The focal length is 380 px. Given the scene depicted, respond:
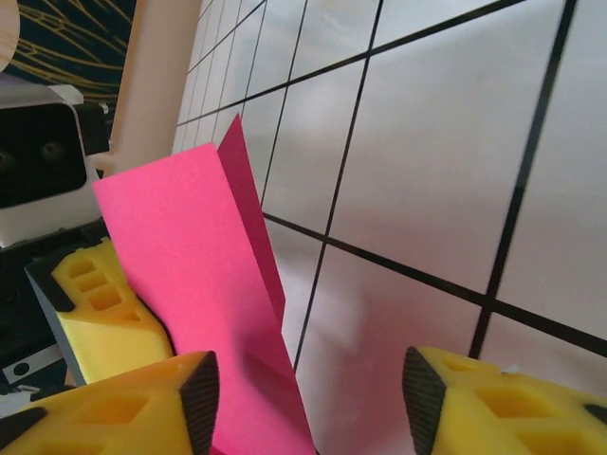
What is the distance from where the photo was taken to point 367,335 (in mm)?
163

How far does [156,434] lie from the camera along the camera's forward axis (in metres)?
0.059

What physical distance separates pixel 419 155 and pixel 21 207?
16.9 centimetres

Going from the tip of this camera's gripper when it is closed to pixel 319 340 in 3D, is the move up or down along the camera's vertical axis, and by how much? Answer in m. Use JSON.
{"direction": "down", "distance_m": 0.022}

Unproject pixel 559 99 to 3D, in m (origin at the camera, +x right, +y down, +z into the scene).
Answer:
(0.074, -0.038, 0.107)

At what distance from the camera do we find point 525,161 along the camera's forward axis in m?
0.113

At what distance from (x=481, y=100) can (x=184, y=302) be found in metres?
0.121

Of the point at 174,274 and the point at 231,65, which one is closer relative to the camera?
the point at 174,274

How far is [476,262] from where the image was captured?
122 mm

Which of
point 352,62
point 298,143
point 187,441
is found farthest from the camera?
point 298,143

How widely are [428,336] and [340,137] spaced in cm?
11.7

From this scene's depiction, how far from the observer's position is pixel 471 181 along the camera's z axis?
128mm

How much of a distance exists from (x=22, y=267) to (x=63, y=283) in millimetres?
32

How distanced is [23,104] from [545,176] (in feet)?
0.609

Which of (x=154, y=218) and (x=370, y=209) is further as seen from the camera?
(x=370, y=209)

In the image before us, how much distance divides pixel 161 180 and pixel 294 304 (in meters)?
0.137

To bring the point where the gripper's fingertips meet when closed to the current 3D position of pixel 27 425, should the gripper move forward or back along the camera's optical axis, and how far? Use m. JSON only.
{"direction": "back", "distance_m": 0.033}

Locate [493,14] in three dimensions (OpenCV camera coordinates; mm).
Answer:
(67, -77, 131)

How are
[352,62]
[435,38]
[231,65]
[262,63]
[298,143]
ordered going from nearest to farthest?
1. [435,38]
2. [352,62]
3. [298,143]
4. [262,63]
5. [231,65]

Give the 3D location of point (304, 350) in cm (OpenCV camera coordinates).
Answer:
(0.1, 6.5, 20.4)

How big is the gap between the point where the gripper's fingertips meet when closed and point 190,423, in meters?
0.031

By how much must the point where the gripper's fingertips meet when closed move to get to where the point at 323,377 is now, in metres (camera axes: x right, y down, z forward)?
(0.008, 0.038, 0.092)

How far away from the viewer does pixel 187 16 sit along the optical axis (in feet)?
2.392

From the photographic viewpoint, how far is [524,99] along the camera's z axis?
0.381 feet

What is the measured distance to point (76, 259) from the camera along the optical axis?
0.151 m

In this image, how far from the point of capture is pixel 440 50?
150mm

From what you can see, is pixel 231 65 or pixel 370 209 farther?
pixel 231 65
